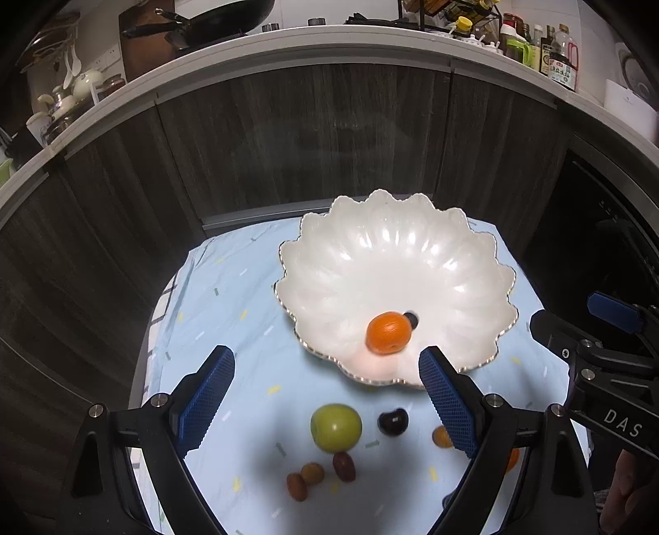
Compute the depth of the spot at (346, 308) in camera coordinates. Answer in meters. Leave out the unit.
=> 0.312
i need the depth for the spot at (426, 430)
Answer in meters. Leave out the unit.
=> 0.213
What's the z-distance of the spot at (246, 110) from the camera (meters)? Leave out the unit.
=> 0.387
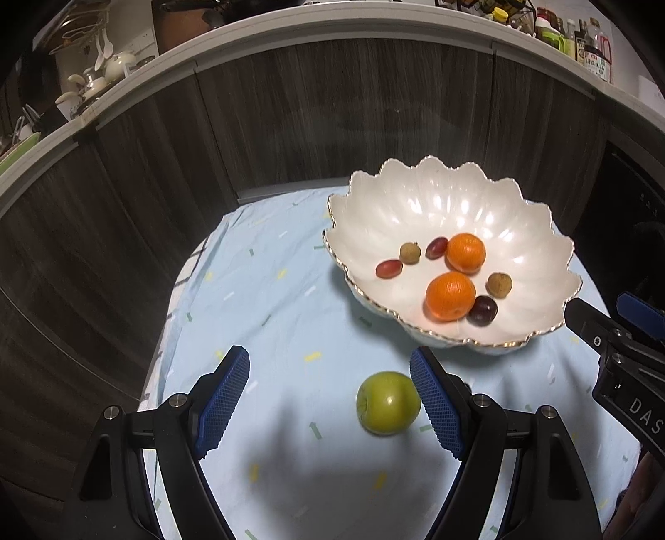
Compute the depth of the spot at (137, 143) in camera coordinates. Answer in meters. Leave out the unit.
=> 0.422
i need the depth for the spot at (495, 123)
Answer in meters. Leave out the unit.
=> 0.387
What's the z-distance of the spot at (207, 358) from the camera (meters)? Leave out the unit.
=> 0.227
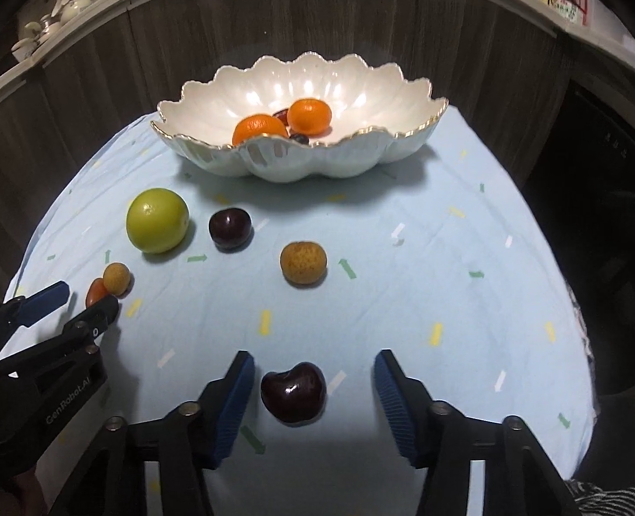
Compute the depth of the spot at (104, 191) in camera coordinates. Answer in meters. Leave out the unit.
=> 0.233
i need the depth for the spot at (265, 265)
Answer in meters. Leave out the unit.
=> 0.171
What's the z-distance of the spot at (456, 309) from the camera (meters)? Leave out the unit.
=> 0.147
